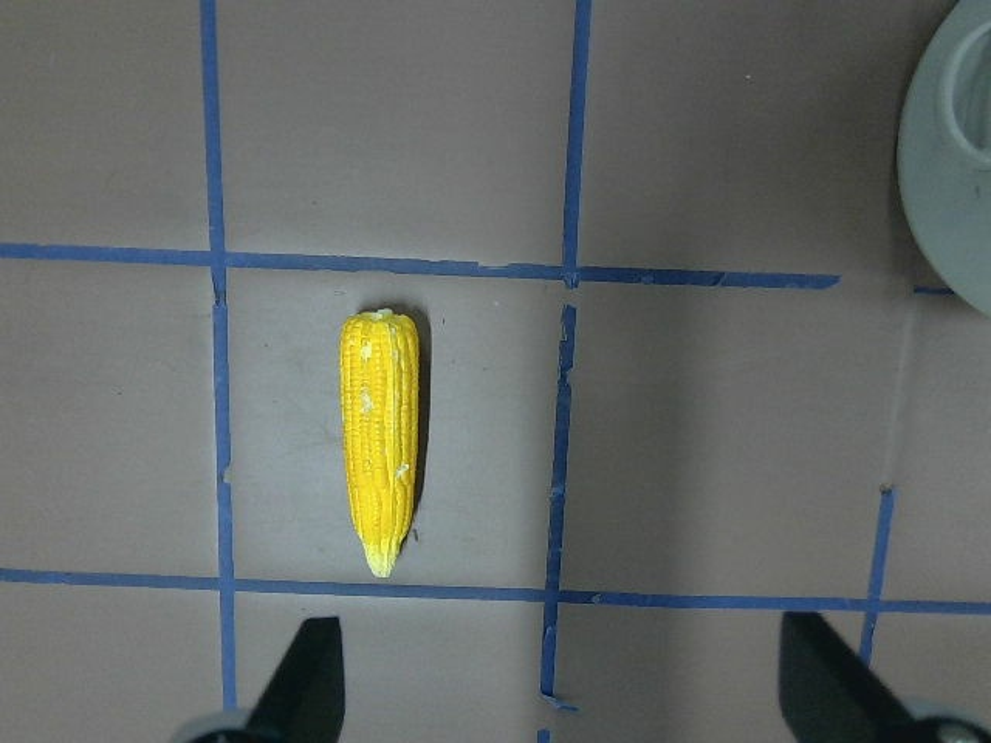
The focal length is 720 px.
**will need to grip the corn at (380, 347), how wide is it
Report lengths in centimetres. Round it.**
5 cm

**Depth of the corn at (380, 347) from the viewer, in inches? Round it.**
18 in

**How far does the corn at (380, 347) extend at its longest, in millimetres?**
183 mm

